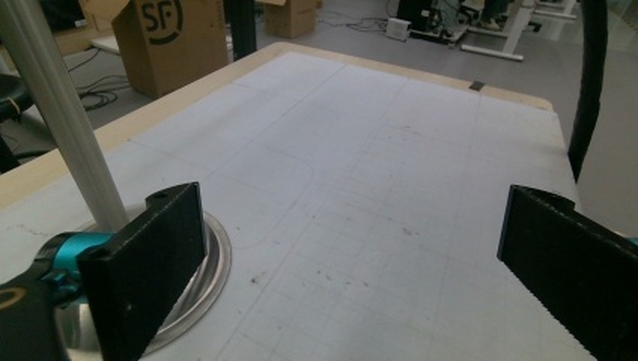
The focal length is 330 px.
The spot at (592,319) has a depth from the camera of 0.06 m.
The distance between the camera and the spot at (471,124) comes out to 0.48 m.
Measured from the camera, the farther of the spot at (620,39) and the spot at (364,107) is the spot at (620,39).
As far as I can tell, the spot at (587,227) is 0.06 m from the camera.
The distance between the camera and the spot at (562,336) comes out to 0.24 m.
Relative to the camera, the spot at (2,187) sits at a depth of 0.32 m.
